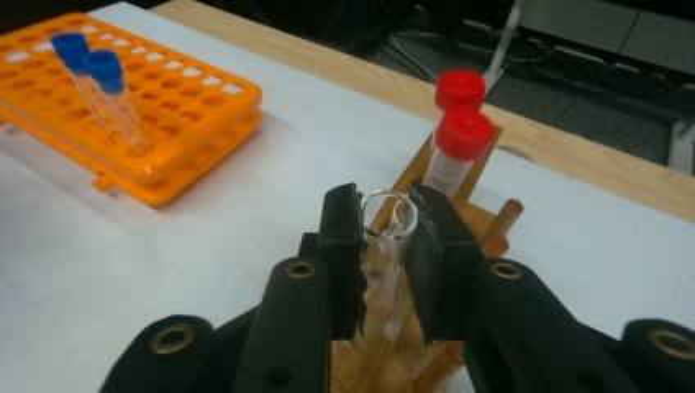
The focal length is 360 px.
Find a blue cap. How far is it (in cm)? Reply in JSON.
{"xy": [102, 63], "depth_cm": 18.6}
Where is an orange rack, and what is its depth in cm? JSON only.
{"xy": [195, 102], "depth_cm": 27.3}
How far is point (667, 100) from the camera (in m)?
1.56
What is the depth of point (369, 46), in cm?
167.4
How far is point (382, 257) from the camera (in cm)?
8.8
